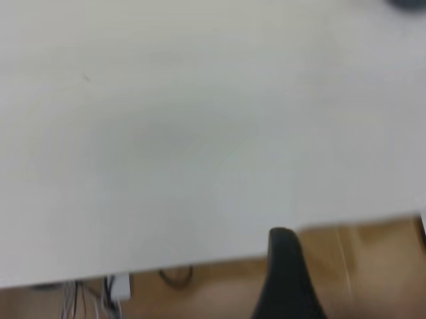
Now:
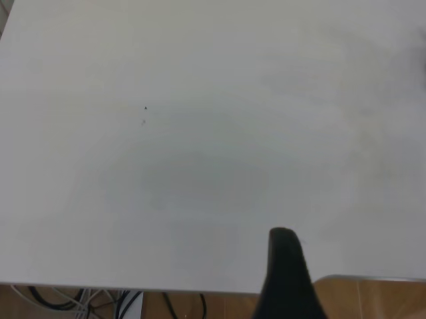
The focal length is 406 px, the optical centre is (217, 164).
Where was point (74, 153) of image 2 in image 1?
[18, 142]
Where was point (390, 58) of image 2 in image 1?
out of view
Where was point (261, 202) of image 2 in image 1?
[227, 164]
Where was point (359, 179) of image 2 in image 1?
[321, 124]
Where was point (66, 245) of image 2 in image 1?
[29, 241]
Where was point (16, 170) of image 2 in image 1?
out of view
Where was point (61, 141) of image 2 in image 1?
[2, 130]
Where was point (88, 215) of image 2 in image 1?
[47, 206]
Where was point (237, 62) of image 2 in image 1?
[181, 14]
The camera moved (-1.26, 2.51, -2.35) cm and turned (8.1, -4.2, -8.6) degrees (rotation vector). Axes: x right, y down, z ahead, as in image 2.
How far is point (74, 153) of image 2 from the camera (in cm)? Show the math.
Same point in image 1: (18, 142)
Lens distortion: small
Without the rotation = (18, 142) rotated by (-8.1, 4.2, 8.6) degrees = (55, 173)
Parallax in y = 173 − 153 = 20 px
Pixels from centre = 173 − 164 = 9 px
Depth = (focal length × move down − pixels from centre × move ahead) ÷ parallax = (406 × 2.51 − 9 × (-2.35)) ÷ 20 = (1019.06 − (-21.15)) ÷ 20 = 1040.21 ÷ 20 = 52.0 cm
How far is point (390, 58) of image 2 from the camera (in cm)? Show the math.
Same point in image 1: out of view, so can't triangulate
Depth by eye ≈ 60.4 cm
